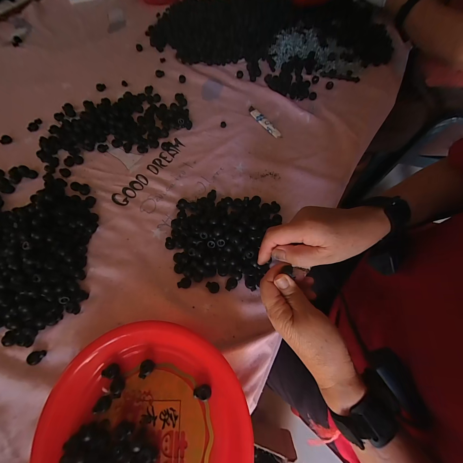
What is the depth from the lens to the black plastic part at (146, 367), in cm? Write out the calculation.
Edge pixels: (152, 360), (139, 377)
True size across the line of sight ≈ 2.9 cm
Apparent size = sqrt((152 - 139)^2 + (377 - 360)^2) = 21 px
Focal length ≈ 230 px
Distance from the camera = focal length * true size / apparent size = 230 * 2.9 / 21 = 31.8 cm
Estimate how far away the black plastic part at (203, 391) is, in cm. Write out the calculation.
Edge pixels: (193, 392), (211, 392)
True size across the line of sight ≈ 2.4 cm
Apparent size = 211 - 193 = 18 px
Distance from the camera = focal length * true size / apparent size = 230 * 2.4 / 18 = 30.7 cm
